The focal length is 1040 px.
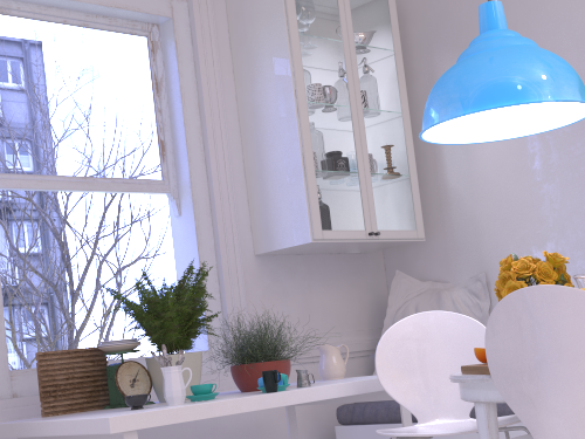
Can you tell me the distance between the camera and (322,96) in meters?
4.90

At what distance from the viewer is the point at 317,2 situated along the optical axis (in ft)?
16.4

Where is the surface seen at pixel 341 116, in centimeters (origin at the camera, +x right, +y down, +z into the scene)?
(23, -48, 497)

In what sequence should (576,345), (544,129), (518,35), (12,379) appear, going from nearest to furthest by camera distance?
(576,345) → (518,35) → (544,129) → (12,379)

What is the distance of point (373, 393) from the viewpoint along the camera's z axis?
4.16m

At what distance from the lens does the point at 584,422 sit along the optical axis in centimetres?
249

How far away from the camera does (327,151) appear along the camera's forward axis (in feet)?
15.9

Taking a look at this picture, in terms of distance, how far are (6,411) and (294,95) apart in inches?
75.4

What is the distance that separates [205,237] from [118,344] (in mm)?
1125

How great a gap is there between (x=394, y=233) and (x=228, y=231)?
0.83 meters

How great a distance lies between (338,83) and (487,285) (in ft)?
4.03

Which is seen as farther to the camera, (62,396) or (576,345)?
(62,396)

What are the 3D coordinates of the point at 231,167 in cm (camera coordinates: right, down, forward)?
(-29, -24, 493)

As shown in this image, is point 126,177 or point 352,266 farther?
point 352,266

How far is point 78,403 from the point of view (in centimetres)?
379

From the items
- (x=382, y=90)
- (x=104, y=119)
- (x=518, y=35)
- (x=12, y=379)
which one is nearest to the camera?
(x=518, y=35)

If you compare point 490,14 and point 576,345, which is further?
point 490,14

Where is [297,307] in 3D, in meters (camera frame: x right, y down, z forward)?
(0.03, 0.43, 5.11)

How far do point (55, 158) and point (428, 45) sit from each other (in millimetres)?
2071

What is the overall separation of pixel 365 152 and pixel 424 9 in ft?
3.00

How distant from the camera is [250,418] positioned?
4767 millimetres

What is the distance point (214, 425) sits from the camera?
461 cm

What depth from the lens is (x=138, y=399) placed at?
3396 millimetres
